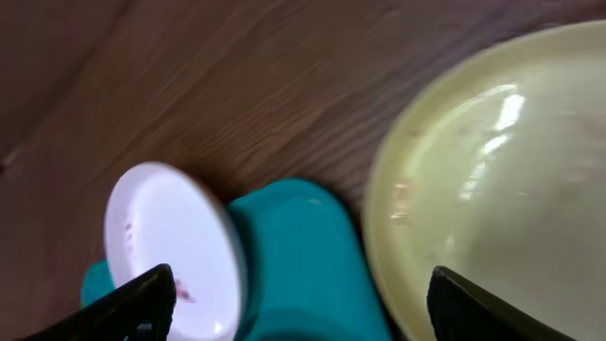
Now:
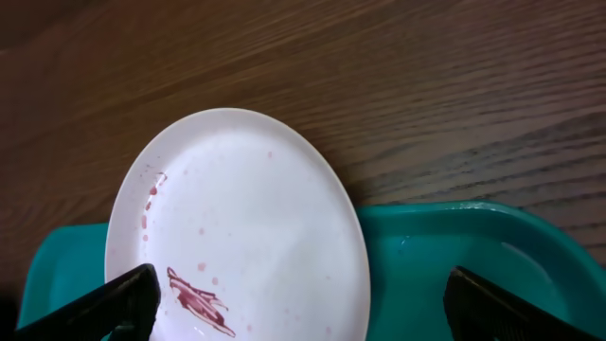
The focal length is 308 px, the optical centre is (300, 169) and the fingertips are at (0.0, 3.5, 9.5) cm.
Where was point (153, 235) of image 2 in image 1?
[137, 254]
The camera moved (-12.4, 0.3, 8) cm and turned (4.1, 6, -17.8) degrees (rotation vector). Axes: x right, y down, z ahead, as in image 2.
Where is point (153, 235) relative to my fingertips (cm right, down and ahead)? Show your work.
In image 1: (137, 254)
Lens distortion: small
Without the rotation = (137, 254) rotated by (-4.1, -6, 17.8) degrees = (66, 220)
Shift in x = 66 − 153 = -87 px
Pixels from centre = 66 − 300 = -234 px
Depth = (focal length × move right − pixels from centre × move ahead) / shift = (308 × (-12.4) − (-234) × 8) / (-87) = (-3819.2 − (-1872)) / (-87) = -1947.2 / (-87) = 22.4 cm
Right of the camera = (x − centre x) × depth / focal length = (153 − 300) × 22.4 / 308 = -10.7 cm
Down from the camera = (y − centre y) × depth / focal length = (235 − 169) × 22.4 / 308 = 4.8 cm
Offset = (right, down, depth) − fingertips = (-10.7, 4.8, 22.4) − (0.0, 3.5, 9.5) = (-10.7, 1.3, 12.9) cm
Between the fingers? no
